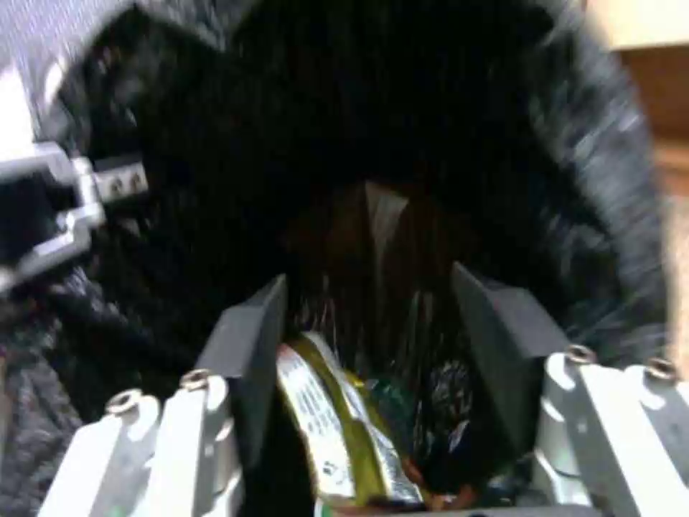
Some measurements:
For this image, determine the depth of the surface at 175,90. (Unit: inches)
8.6
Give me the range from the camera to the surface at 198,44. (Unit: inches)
8.2
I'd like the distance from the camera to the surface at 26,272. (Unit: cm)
16.7
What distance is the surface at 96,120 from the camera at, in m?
0.203
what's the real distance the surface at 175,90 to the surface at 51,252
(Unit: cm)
9.6
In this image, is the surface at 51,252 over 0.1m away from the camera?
Yes
